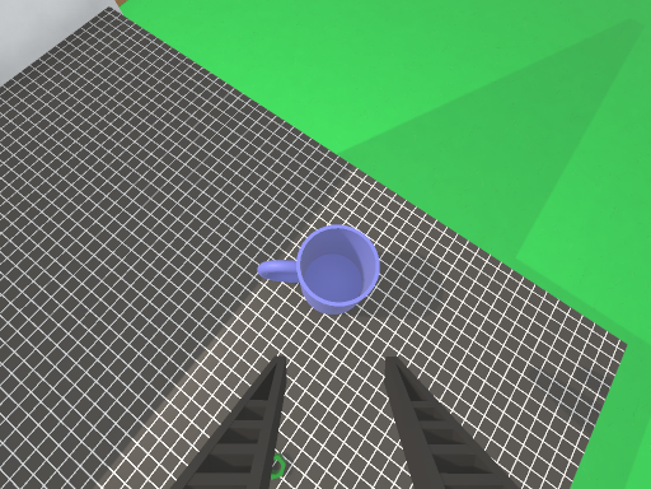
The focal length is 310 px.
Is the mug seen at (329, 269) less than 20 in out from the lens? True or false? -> True.
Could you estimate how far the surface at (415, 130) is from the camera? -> 47.0 in.
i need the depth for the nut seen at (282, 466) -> 10.5 in.
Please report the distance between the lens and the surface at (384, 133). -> 46.7 in.
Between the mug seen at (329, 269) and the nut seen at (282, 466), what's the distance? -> 7.1 in.
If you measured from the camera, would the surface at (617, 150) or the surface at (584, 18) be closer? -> The surface at (617, 150).
